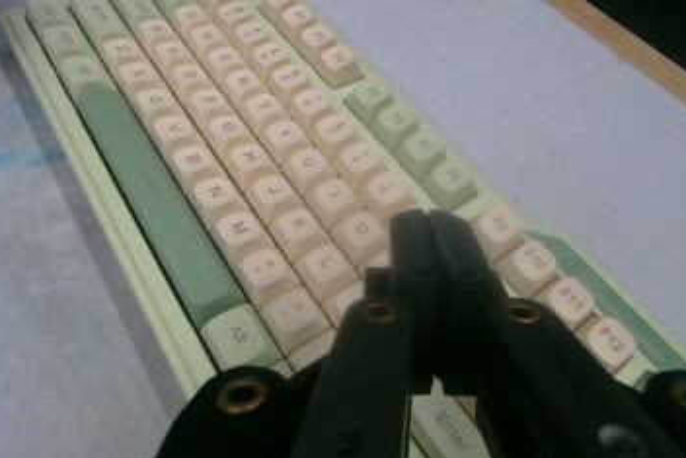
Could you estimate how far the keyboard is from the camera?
17.2 centimeters
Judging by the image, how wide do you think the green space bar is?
1.7 centimeters
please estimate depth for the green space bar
13.8 centimeters
